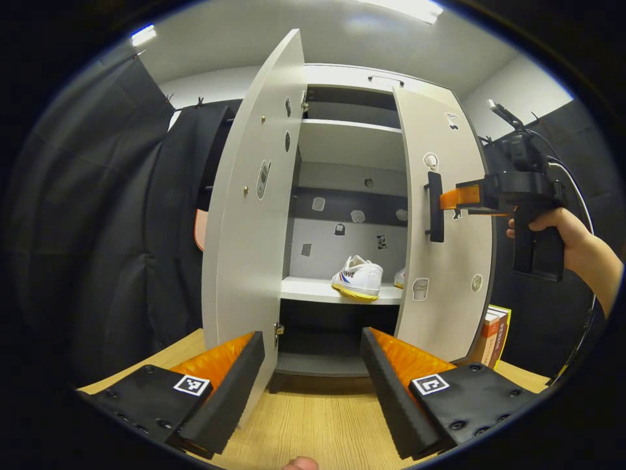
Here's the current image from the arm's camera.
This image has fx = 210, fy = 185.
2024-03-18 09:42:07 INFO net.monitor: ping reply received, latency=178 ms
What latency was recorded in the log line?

The recorded latency was 178 ms.

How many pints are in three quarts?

There are six pints in three quarts.

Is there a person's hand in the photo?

Yes, a hand can be seen on the right side.

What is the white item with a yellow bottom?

It is a shoe.

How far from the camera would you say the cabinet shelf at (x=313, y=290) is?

43.3 centimeters

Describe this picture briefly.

A wide-angle view shows an open pale cabinet with a white shoe inside, gripper jaws in front, and a hand holding another gripper device at the right.

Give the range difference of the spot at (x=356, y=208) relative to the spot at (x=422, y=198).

32.6 centimeters

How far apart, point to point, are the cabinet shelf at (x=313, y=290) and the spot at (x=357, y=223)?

32.4 centimeters

